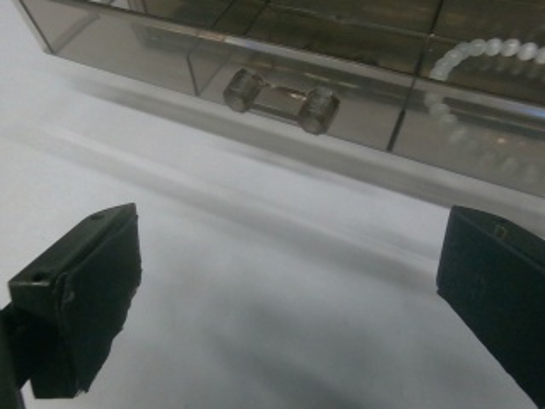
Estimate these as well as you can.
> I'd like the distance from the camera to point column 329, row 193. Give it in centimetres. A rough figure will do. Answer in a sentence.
From the viewpoint of this photo, point column 329, row 193 is 16 centimetres away.
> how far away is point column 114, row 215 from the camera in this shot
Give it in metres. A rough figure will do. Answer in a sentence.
The range from the camera to point column 114, row 215 is 0.08 metres.
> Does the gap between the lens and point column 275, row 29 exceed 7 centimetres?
yep
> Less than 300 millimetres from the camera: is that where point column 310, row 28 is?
yep
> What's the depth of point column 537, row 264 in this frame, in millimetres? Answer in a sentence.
Seen from the camera, point column 537, row 264 lies at a depth of 68 millimetres.
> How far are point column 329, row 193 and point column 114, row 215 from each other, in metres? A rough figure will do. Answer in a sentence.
A straight line from point column 329, row 193 to point column 114, row 215 would be 0.09 metres long.
